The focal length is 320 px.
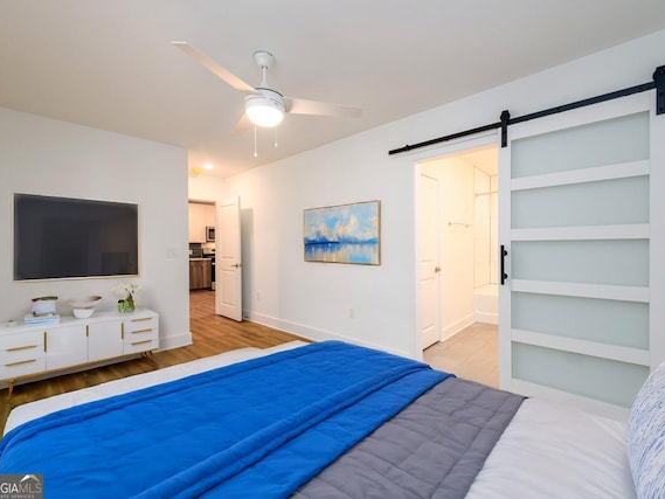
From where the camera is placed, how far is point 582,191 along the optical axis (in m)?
2.28

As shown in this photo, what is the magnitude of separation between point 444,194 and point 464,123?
157 centimetres

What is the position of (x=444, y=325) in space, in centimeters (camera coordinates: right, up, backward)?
(154, -104, -430)

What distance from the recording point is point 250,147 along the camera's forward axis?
4.28 metres

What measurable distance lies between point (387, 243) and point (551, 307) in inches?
65.1

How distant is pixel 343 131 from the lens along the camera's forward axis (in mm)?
3724

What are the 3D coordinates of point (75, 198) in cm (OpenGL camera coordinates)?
(-279, 56, -355)

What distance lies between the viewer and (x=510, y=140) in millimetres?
2574

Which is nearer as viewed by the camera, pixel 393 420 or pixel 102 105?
pixel 393 420

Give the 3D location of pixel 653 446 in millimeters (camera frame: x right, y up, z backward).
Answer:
(782, -480, -747)

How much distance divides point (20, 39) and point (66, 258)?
2.15m

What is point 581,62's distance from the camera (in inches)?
89.1

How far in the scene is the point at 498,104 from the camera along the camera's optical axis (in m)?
2.67

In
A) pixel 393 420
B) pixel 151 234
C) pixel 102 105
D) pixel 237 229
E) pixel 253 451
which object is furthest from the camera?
pixel 237 229

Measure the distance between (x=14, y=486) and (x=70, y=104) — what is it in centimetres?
334

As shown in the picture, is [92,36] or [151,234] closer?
[92,36]

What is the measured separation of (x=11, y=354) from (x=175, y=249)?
1.83 metres

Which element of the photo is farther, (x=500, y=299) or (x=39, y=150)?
(x=39, y=150)

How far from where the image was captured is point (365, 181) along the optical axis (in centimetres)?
376

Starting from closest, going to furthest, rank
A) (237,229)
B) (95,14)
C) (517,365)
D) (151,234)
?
(95,14)
(517,365)
(151,234)
(237,229)

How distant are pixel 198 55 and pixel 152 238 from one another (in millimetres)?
3051

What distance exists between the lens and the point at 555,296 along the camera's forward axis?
242cm

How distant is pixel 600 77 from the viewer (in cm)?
219
